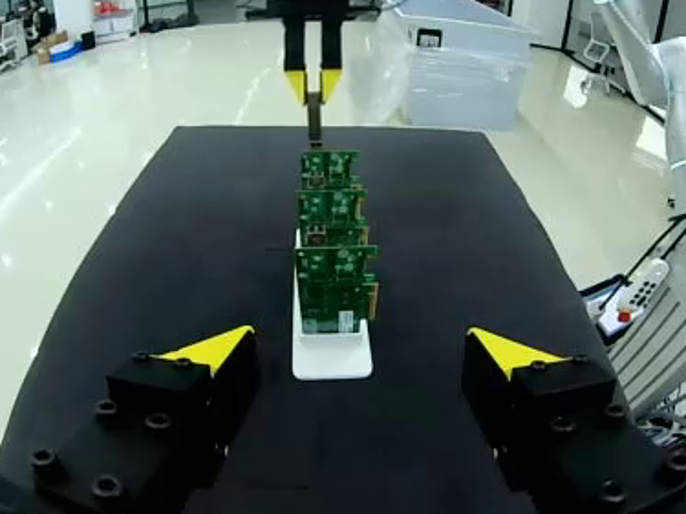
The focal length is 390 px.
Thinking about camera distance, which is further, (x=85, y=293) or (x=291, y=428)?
(x=85, y=293)

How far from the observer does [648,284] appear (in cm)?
55.7

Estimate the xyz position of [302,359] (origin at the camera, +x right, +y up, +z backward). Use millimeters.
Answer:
(-42, -107, -390)

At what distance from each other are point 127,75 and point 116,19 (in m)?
2.162

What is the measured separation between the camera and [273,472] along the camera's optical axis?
0.306 m

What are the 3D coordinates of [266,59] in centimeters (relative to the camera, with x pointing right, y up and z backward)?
(-82.3, 198.2, -351.1)

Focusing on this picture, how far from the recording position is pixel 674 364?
20.37 inches

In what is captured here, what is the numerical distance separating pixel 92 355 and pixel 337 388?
281mm

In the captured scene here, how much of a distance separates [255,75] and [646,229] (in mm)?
3269

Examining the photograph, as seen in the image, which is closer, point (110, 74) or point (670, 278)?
point (670, 278)

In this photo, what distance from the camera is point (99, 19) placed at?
4143 mm

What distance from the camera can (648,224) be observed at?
1695mm

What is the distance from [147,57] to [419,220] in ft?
15.249

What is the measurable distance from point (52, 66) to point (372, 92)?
4.712m

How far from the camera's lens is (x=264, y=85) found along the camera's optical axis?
116.85 inches

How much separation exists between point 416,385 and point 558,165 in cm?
228.3

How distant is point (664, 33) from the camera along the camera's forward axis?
260.9 centimetres

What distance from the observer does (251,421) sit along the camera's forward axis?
1.122ft

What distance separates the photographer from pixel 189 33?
448.5cm

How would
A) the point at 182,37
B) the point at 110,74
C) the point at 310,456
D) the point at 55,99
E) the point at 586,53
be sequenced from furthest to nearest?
the point at 182,37 → the point at 586,53 → the point at 110,74 → the point at 55,99 → the point at 310,456

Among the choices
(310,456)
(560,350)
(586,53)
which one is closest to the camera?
(310,456)

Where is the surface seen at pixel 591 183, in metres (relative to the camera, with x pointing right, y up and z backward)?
(1.525, 0.397, -1.981)
